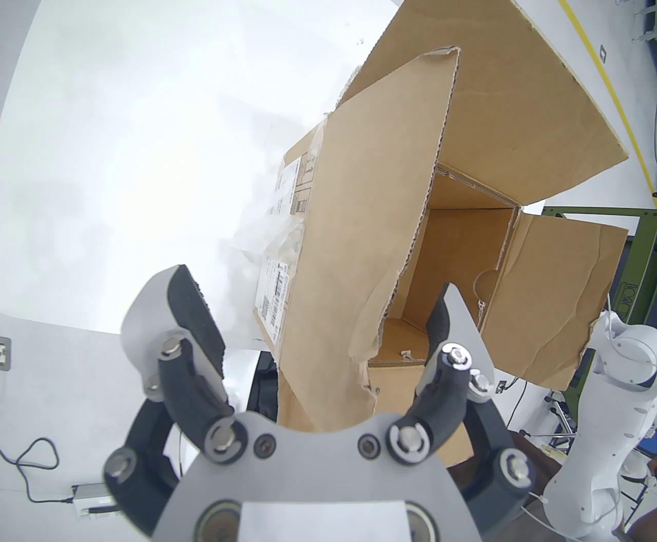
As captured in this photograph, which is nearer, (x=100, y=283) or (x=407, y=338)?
(x=100, y=283)

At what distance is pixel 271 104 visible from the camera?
0.331 metres

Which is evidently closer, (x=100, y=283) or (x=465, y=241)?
(x=100, y=283)

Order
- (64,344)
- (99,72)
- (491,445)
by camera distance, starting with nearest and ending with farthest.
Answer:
(491,445), (99,72), (64,344)

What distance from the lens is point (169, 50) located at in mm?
273

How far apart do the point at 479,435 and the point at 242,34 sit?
1.484 ft

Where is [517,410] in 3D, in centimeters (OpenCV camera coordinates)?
(186.0, 129.5, 217.8)

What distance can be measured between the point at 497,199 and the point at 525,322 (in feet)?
0.571

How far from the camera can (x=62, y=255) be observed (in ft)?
0.892

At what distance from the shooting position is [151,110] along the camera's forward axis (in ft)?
0.919

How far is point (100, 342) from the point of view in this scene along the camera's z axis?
1.131 feet

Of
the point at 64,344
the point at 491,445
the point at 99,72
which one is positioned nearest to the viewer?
the point at 491,445

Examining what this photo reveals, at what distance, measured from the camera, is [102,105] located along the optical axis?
0.259 m

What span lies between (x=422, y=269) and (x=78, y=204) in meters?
0.524

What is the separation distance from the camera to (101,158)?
269 mm

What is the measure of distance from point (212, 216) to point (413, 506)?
349mm

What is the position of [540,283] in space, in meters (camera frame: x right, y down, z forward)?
(0.299, 0.014, 0.317)

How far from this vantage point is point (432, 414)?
6.6 cm

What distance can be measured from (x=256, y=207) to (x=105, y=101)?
207 millimetres

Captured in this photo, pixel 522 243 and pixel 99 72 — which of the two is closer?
pixel 99 72

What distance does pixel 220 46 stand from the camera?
29.3 centimetres

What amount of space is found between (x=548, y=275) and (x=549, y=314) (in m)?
0.052

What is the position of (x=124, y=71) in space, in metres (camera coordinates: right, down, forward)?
(-0.226, -0.235, 0.261)
